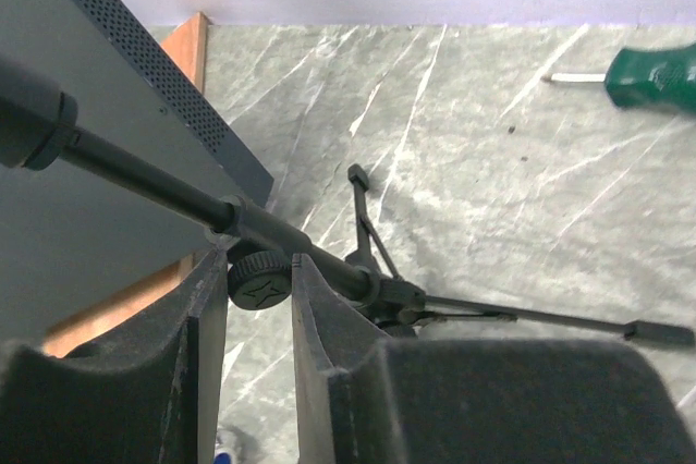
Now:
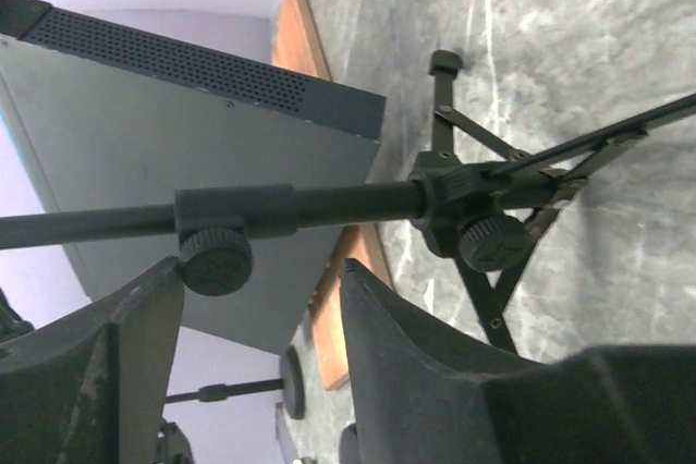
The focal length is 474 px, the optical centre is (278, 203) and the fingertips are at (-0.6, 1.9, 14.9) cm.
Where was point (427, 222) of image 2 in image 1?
[362, 307]
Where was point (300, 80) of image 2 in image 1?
[222, 126]
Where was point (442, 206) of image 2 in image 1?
[377, 301]
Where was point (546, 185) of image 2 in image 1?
[417, 315]
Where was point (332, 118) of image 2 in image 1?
[237, 174]
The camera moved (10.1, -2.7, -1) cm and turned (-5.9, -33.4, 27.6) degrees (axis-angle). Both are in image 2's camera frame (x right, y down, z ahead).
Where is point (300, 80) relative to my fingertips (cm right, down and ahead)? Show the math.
Same point in image 1: (222, 126)
Lens distortion: small
Without the rotation = (222, 126) rotated by (5.9, 33.4, -27.6) degrees = (458, 34)
Disparity in x = 458 − 300 = 158 px
Pixels from centre = 458 − 278 = 180 px
Depth = (focal length × move right − pixels from centre × move ahead) ÷ disparity = (474 × 10.1 − 180 × (-1)) ÷ 158 = (4787.4 − (-180)) ÷ 158 = 4967.4 ÷ 158 = 31.4 cm
Right of the camera = (x − centre x) × depth ÷ focal length = (300 − 278) × 31.4 ÷ 474 = 1.5 cm
Down from the camera = (y − centre y) × depth ÷ focal length = (80 − 203) × 31.4 ÷ 474 = -8.1 cm
From the fingertips = (right, down, depth) − fingertips = (1.5, -8.1, 31.4) − (-0.6, 1.9, 14.9) = (2.1, -10.0, 16.5) cm
Between the fingers? no
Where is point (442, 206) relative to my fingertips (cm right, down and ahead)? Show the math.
Same point in image 1: (377, 301)
Lens distortion: small
Without the rotation = (377, 301) rotated by (5.9, 33.4, -27.6) degrees = (781, 117)
Disparity in x = 781 − 442 = 339 px
Pixels from centre = 781 − 278 = 503 px
Depth = (focal length × move right − pixels from centre × move ahead) ÷ disparity = (474 × 10.1 − 503 × (-1)) ÷ 339 = (4787.4 − (-503)) ÷ 339 = 5290.4 ÷ 339 = 15.6 cm
Right of the camera = (x − centre x) × depth ÷ focal length = (442 − 278) × 15.6 ÷ 474 = 5.4 cm
Down from the camera = (y − centre y) × depth ÷ focal length = (206 − 203) × 15.6 ÷ 474 = 0.1 cm
From the fingertips = (right, down, depth) − fingertips = (5.4, 0.1, 15.6) − (-0.6, 1.9, 14.9) = (6.0, -1.8, 0.7) cm
Between the fingers? no
